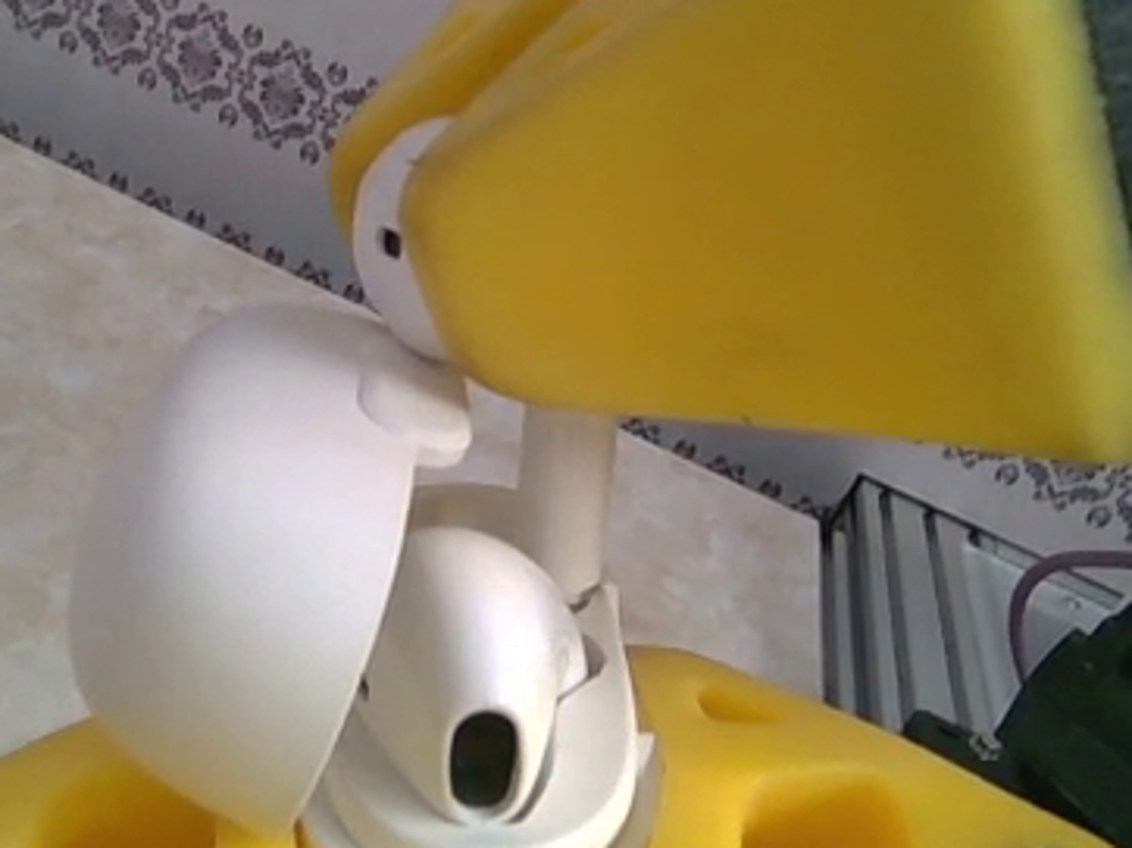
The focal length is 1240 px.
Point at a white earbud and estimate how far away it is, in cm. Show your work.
Position in the image: (392, 214)
Endpoints: (399, 335), (402, 135)
Span in the image = sqrt((402 - 399)**2 + (335 - 135)**2) = 200 px
Real span ~ 1.3 cm
Depth = focal length * real span / span in the image = 1240 * 1.3 / 200 = 8.1 cm
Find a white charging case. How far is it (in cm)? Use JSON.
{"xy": [448, 837], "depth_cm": 6.1}
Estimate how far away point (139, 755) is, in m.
0.063
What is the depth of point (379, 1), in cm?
74.5
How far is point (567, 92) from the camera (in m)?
0.066
